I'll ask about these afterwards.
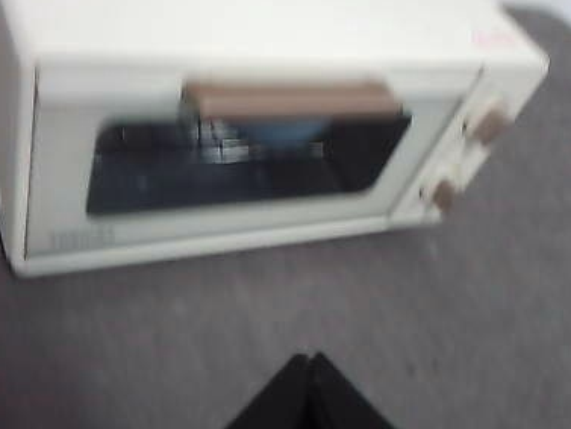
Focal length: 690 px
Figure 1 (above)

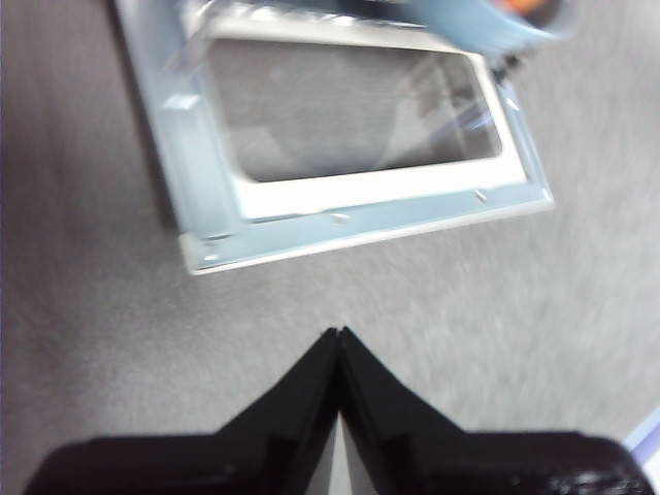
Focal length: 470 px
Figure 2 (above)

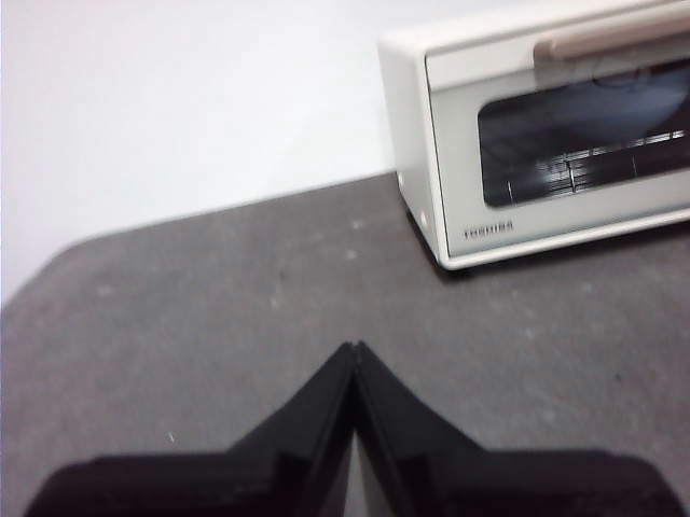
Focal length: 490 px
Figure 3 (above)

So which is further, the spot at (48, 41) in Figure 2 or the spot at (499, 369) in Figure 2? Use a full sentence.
As for the spot at (48, 41) in Figure 2 and the spot at (499, 369) in Figure 2, the farther away is the spot at (499, 369) in Figure 2.
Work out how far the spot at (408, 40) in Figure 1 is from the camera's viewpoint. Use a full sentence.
The estimated depth of the spot at (408, 40) in Figure 1 from the camera is 17.9 inches.
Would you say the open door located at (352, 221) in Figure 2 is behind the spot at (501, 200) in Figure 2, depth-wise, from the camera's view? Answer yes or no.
No
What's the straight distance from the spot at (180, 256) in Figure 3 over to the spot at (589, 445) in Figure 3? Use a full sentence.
distance from the spot at (180, 256) in Figure 3 to the spot at (589, 445) in Figure 3 is roughly 19.4 inches
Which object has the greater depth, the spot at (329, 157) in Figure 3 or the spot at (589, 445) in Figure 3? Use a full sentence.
Between the spot at (329, 157) in Figure 3 and the spot at (589, 445) in Figure 3, the one lying at greater depth is the spot at (329, 157) in Figure 3.
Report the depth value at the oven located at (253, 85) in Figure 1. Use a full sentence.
The oven located at (253, 85) in Figure 1 is at a depth of 15.4 inches.
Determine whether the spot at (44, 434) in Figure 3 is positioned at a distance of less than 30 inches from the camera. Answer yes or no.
Yes
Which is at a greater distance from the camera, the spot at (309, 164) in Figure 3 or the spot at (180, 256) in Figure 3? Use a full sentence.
Looking at the spot at (309, 164) in Figure 3 and the spot at (180, 256) in Figure 3, the one further back is the spot at (309, 164) in Figure 3.
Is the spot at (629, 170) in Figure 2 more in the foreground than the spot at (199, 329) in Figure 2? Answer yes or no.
No
